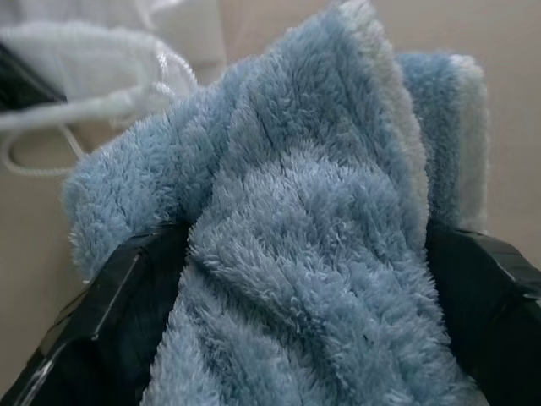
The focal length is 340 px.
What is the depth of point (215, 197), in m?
0.082
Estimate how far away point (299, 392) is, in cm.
6.1
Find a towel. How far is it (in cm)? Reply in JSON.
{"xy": [308, 167], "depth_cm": 7.6}
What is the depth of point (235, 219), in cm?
7.5
